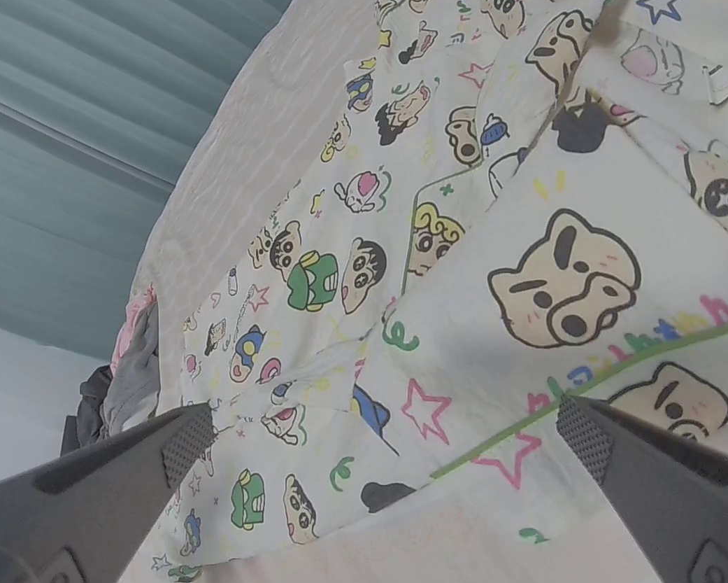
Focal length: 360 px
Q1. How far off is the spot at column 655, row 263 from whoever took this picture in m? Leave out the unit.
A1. 0.089

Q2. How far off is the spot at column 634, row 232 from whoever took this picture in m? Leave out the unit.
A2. 0.091

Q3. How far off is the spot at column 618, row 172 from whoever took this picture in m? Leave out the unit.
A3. 0.092

